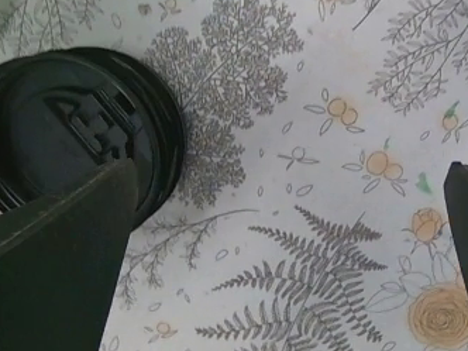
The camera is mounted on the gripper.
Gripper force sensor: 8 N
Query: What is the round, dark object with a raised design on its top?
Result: It looks like a black plastic lid.
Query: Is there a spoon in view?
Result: No, there isn't.
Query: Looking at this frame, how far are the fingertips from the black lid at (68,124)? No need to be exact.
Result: about 15 centimetres
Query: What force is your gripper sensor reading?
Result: 8 N
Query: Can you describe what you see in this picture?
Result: A round black lid sits on a pale surface printed with ferns, leafy sprigs and orange flowers, with dark gripper fingers at the left and right edges.
